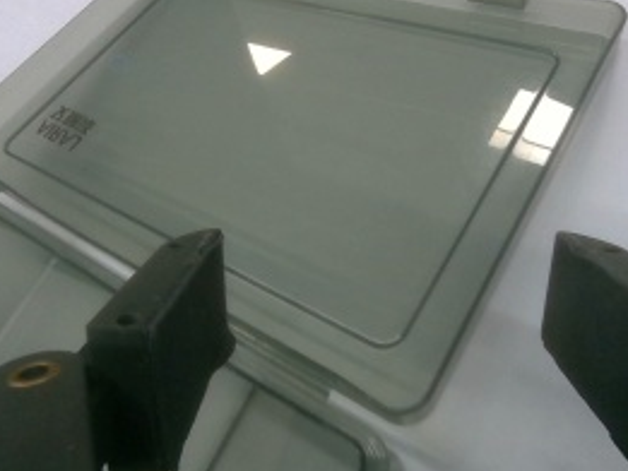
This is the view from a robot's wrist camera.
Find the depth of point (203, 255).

It's roughly 8.7 centimetres from the lens.

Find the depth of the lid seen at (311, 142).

It's roughly 17.7 centimetres from the lens.

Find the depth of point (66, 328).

It's roughly 14.7 centimetres from the lens.

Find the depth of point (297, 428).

It's roughly 14.1 centimetres from the lens.

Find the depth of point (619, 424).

It's roughly 7.5 centimetres from the lens.

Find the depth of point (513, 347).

It's roughly 13.1 centimetres from the lens.

